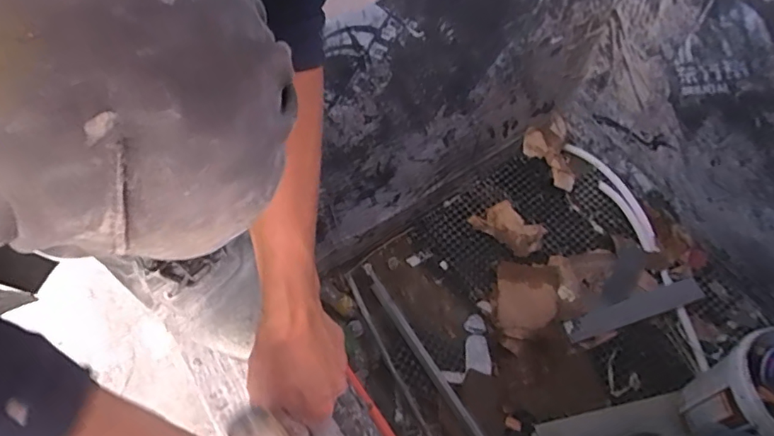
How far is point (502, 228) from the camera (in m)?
1.745
